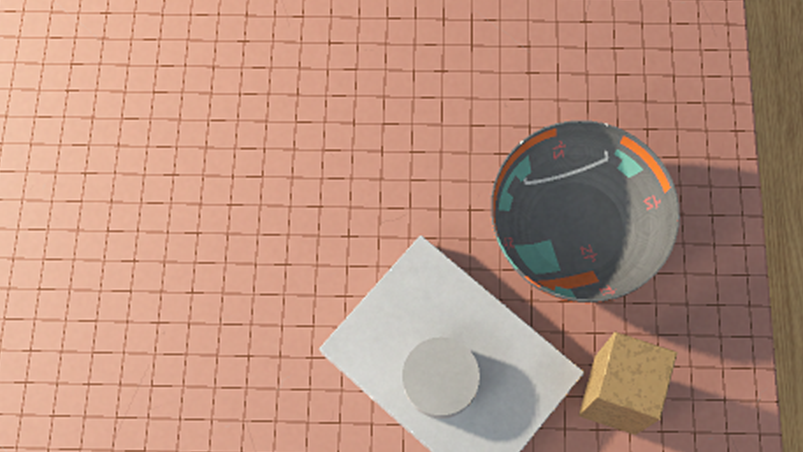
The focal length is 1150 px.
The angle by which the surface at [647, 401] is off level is 1°.
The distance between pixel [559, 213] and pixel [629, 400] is 160 mm.
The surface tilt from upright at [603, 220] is 90°.
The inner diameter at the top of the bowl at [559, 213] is 117 mm.
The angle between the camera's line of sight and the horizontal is 74°.
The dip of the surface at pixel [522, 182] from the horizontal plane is 47°.
